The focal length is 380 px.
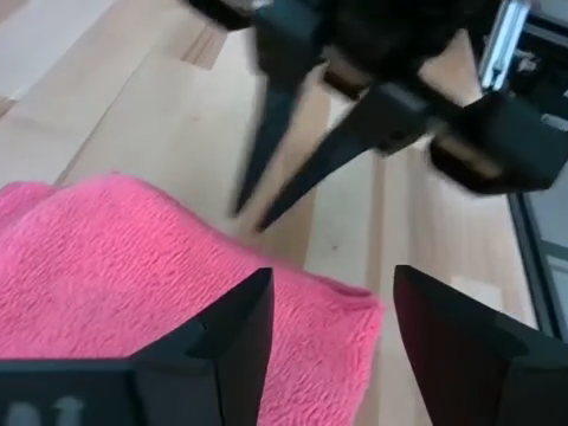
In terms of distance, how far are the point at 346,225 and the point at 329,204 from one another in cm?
1.7

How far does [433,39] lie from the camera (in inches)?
5.86

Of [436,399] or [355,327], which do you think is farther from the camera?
[355,327]

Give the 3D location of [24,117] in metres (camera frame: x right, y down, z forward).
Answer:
(-0.144, -0.053, 0.216)

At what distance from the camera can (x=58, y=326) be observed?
0.159m

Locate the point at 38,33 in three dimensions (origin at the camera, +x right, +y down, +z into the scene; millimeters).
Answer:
(-162, -119, 258)

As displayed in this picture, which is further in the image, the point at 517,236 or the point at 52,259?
the point at 517,236

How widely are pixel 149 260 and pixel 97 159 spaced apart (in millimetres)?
70

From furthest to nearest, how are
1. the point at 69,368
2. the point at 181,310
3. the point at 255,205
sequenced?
the point at 255,205
the point at 181,310
the point at 69,368

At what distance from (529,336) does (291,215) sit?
6.36 inches

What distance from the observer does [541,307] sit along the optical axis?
22.1 centimetres

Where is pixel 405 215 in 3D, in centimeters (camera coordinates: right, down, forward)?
(7.7, 0.2, 23.9)

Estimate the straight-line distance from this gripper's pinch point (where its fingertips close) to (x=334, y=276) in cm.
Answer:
9.5

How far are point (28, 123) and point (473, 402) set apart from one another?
24.3 cm

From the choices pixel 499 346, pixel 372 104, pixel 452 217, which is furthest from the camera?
pixel 452 217

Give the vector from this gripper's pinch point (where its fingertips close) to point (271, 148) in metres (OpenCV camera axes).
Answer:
(-0.019, -0.047, 0.051)

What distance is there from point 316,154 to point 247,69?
0.162 meters

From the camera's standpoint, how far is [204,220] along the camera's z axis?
0.202m

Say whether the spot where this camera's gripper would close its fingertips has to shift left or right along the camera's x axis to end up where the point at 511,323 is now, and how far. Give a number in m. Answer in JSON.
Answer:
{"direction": "right", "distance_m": 0.028}

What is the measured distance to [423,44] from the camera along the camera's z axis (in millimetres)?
152

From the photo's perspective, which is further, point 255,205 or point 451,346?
point 255,205

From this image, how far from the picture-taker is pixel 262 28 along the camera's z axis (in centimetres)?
14.7

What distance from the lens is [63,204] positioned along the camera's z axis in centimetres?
18.4

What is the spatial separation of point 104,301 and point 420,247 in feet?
0.562

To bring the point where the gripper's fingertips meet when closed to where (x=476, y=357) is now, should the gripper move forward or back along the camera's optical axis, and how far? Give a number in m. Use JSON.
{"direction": "back", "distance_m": 0.045}

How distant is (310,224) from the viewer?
0.219 metres

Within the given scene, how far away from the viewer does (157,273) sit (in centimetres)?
18.0
